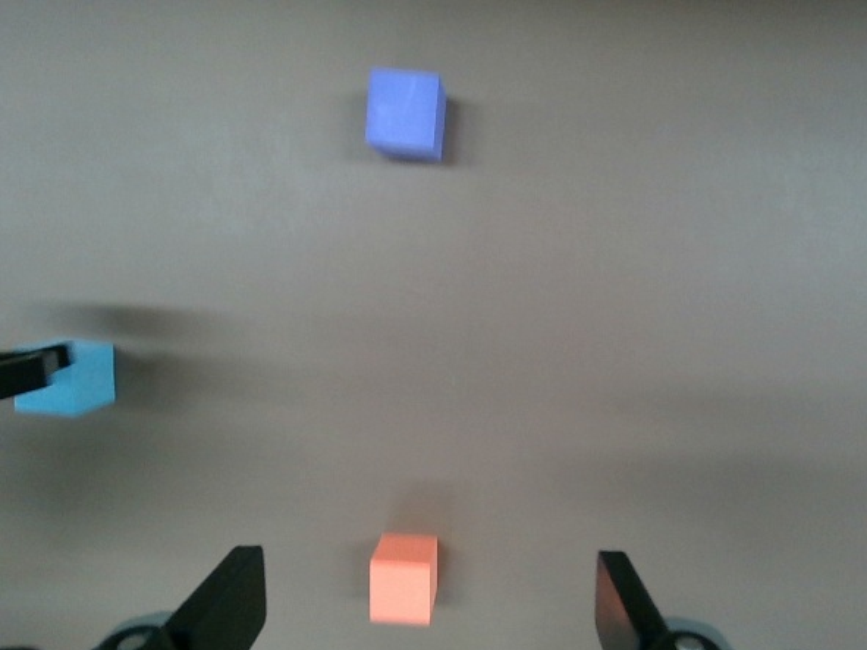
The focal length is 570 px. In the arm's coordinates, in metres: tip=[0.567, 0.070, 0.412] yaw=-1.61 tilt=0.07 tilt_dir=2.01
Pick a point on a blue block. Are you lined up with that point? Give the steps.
Blue block: at (405, 116)
Going straight down, the gripper lands at: (482, 353)
Error right in the image ≈ -0.061 m
Error up in the image ≈ 0.214 m
Image right, in the arm's axes = (cos(yaw), sin(yaw)) = (cos(-1.61), sin(-1.61)) = (-0.039, -0.999)
Image up, in the arm's axes = (-sin(yaw), cos(yaw)) = (0.999, -0.039)
Move = error right · image right + error up · image up = -0.061 · (-0.039, -0.999) + 0.214 · (0.999, -0.039) = (0.216, 0.053) m
Goal = tip + move = (0.567, 0.070) + (0.216, 0.053) = (0.783, 0.123) m
Length of the move = √(0.216² + 0.053²) = 0.222 m
Lined up (within 0.02 m)? 0.222 ≥ 0.02, so no
